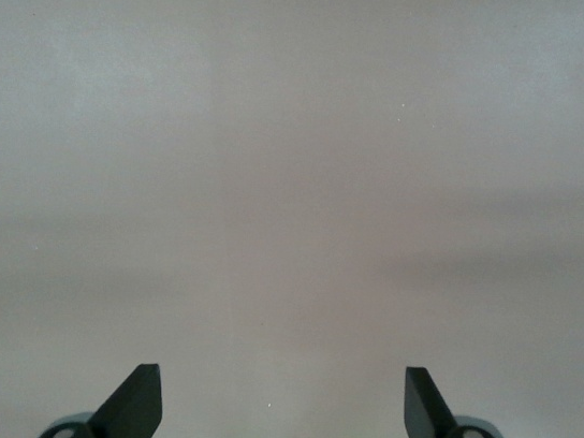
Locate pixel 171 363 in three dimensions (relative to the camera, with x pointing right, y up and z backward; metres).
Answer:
(-0.185, -0.223, -0.645)

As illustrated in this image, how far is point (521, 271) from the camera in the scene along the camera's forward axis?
0.575 meters

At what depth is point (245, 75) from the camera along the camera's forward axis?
537 mm

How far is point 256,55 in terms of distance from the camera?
0.530 meters

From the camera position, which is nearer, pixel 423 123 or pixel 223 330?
pixel 423 123

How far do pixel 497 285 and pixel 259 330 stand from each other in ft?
1.165

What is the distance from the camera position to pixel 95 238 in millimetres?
603

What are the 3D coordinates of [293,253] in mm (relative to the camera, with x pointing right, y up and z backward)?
(3, -49, -590)

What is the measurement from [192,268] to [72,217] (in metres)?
0.182

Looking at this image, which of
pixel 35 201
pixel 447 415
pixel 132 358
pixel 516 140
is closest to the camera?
pixel 447 415

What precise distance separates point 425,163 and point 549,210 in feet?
0.612

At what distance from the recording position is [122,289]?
0.620 m

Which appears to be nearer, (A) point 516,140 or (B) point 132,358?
(A) point 516,140

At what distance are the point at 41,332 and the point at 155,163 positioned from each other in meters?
0.324

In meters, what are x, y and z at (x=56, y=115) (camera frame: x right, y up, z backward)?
(-0.311, 0.137, -0.565)

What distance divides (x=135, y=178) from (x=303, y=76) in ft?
0.867

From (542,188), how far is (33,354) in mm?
789

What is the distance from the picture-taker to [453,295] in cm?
59.0

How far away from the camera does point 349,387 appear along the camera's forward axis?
0.637 metres

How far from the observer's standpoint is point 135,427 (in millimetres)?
131

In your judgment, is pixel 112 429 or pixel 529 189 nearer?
pixel 112 429

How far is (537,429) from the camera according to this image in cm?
63.5

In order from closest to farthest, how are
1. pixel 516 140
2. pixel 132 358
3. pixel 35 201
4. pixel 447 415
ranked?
pixel 447 415 < pixel 516 140 < pixel 35 201 < pixel 132 358
